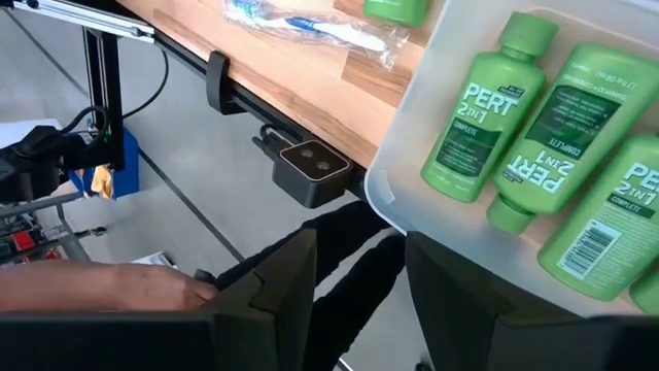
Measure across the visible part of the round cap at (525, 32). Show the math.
Real size ≈ 2.2 cm
Edges: (506, 26), (551, 41)
Apparent size = √((551 − 506)² + (41 − 26)²) = 47 px
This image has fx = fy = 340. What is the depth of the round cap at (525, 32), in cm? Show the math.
Depth = focal length × real size ÷ apparent size = 340 × 2.2 ÷ 47 = 15.9 cm
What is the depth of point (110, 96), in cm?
53.9
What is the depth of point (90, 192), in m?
3.045
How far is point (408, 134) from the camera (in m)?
0.189
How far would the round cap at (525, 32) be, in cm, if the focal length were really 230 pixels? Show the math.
Depth = focal length × real size ÷ apparent size = 230 × 2.2 ÷ 47 = 10.8 cm
